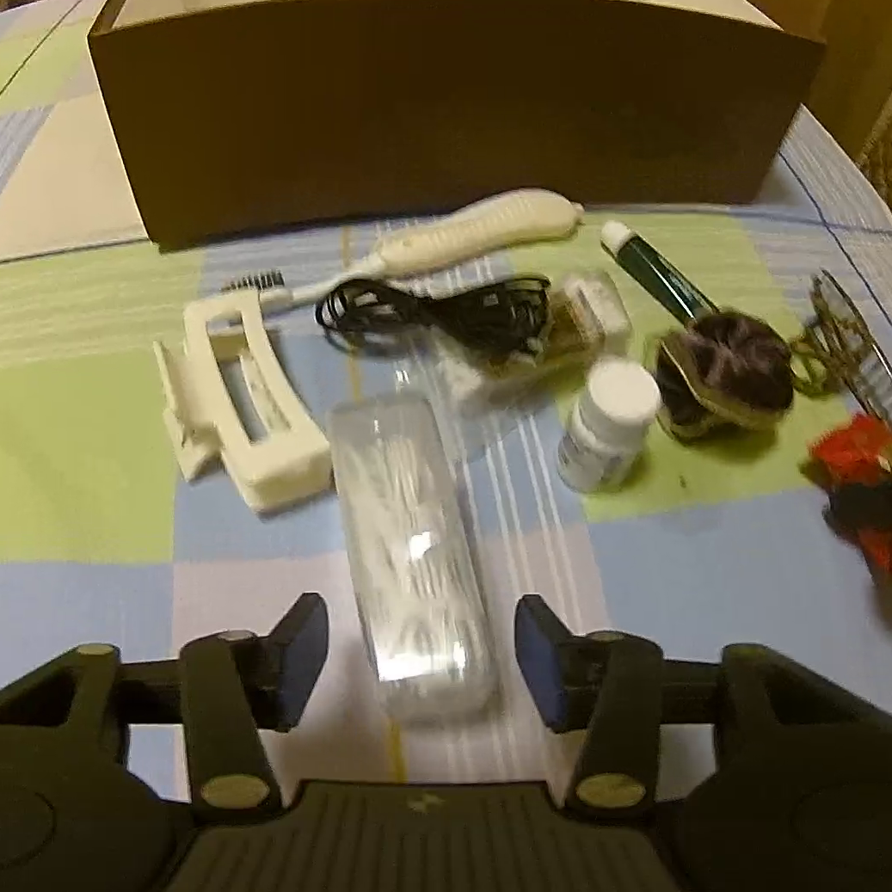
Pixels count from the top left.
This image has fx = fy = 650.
### In Hebrew reading order, which of the small white bottle near (615, 411) or the white clip would be read last?
The white clip.

### Told to pick the object farther left in the photo, which should the robot choose: the small white bottle near (615, 411) or the white clip?
The white clip.

